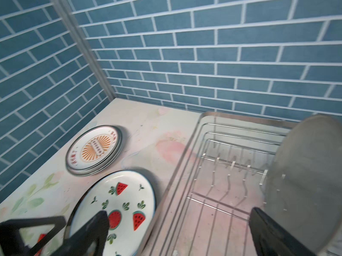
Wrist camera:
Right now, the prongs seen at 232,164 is 34.2 cm from the gripper tips.
